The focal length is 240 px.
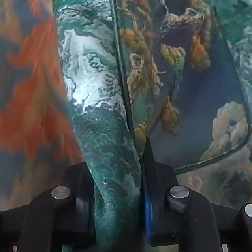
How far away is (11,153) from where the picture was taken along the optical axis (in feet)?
0.423

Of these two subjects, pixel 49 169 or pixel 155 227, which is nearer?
pixel 155 227

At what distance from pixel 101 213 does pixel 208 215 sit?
0.037m

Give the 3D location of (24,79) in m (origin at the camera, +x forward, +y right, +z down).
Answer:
(0.139, -0.063, -0.027)

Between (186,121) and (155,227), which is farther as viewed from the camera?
(186,121)

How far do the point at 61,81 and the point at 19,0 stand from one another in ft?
0.211

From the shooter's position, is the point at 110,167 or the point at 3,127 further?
the point at 3,127

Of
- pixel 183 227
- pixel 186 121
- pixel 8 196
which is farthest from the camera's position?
pixel 186 121

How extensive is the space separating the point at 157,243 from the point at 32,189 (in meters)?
0.091

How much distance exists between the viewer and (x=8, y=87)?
0.433 ft

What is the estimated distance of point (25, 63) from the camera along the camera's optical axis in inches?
5.54

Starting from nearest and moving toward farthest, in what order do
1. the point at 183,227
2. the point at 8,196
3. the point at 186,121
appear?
the point at 183,227 → the point at 8,196 → the point at 186,121

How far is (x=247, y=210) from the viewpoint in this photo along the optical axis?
0.068 meters

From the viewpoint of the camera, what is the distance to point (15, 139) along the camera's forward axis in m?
0.131

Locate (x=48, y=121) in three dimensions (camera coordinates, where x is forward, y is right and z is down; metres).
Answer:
(0.145, -0.047, -0.002)

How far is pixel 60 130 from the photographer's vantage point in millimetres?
149

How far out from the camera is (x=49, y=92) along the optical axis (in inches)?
5.85

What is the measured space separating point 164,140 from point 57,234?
12.3cm

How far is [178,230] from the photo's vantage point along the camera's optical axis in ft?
0.227

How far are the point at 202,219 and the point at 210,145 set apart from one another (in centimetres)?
13.8

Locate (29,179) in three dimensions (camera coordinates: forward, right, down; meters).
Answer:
(0.134, -0.056, 0.033)

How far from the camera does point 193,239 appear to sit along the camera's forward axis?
0.194 feet

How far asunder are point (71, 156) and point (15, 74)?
62 mm
